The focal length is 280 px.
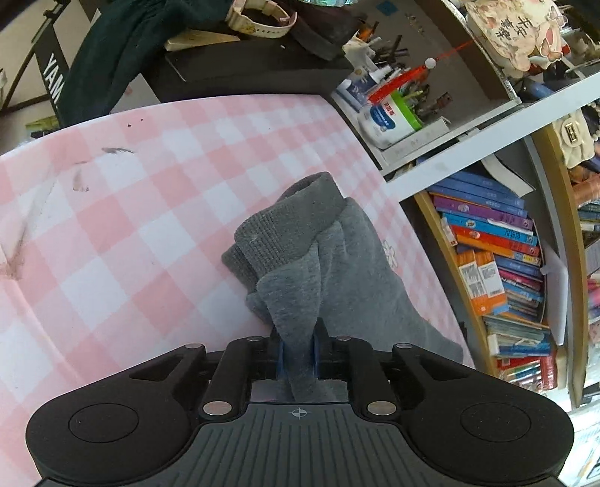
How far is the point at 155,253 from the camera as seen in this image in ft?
0.434

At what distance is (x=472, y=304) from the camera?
20.35 inches

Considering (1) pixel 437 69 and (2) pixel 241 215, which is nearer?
(2) pixel 241 215

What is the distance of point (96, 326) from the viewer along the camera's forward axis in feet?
0.320

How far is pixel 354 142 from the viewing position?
0.416m

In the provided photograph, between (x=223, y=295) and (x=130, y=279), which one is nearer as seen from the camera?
(x=130, y=279)

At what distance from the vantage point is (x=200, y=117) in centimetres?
18.8

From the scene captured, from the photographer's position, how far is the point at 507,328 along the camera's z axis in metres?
0.560

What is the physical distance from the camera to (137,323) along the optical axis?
0.113 meters

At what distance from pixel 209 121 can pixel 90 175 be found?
0.111m

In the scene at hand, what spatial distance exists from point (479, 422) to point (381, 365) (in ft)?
0.140

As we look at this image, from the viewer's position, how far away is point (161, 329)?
0.121m

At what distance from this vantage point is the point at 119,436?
4.2 cm

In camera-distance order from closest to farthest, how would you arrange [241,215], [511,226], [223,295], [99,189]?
1. [99,189]
2. [223,295]
3. [241,215]
4. [511,226]

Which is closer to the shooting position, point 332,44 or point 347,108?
point 332,44

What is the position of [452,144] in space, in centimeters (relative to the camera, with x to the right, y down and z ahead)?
(27.8, -21.1, 43.0)

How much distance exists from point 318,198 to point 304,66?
22.4cm

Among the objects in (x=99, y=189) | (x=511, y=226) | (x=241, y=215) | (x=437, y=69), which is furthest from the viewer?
(x=437, y=69)

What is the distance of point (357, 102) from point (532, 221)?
17.17 inches

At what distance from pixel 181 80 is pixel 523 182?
1.741ft

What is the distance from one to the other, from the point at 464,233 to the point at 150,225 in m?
0.562

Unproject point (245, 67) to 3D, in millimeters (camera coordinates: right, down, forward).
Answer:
(-54, -185, 221)

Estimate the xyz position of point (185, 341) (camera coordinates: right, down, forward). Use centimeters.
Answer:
(-5.8, 4.1, 12.8)
